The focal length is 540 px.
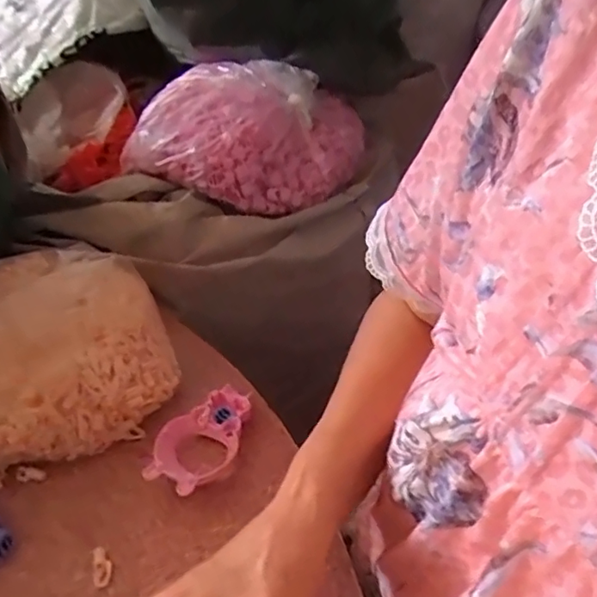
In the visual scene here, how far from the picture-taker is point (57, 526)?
387mm

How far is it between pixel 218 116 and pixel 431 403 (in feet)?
1.547

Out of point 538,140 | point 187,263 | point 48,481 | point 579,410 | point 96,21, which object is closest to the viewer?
point 579,410

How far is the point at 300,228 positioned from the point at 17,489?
1.270 feet

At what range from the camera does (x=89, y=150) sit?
0.758 m

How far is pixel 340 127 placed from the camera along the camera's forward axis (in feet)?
2.315

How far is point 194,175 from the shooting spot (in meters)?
0.606

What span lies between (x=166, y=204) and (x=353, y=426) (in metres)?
0.382

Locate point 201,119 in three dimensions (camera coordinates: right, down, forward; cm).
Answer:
(-11.5, -21.2, 63.9)

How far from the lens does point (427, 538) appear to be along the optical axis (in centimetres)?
27.7

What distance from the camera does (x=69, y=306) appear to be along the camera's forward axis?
41.4cm

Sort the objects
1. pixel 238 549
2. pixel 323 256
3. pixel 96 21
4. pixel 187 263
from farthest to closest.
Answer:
pixel 96 21, pixel 323 256, pixel 187 263, pixel 238 549

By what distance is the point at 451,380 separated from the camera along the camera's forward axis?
285mm

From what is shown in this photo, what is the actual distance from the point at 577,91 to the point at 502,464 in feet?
0.507

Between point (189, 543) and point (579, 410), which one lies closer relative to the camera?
point (579, 410)

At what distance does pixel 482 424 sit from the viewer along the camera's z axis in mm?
239

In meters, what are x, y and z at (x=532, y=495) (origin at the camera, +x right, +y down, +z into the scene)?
(0.096, 0.081, 0.221)

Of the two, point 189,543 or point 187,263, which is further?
point 187,263

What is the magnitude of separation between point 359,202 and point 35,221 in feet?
1.274

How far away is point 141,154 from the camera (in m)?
0.657

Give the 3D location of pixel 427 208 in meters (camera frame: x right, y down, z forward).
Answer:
(0.077, -0.054, 0.322)

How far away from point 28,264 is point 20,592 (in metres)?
0.285

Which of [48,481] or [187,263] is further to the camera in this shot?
[187,263]
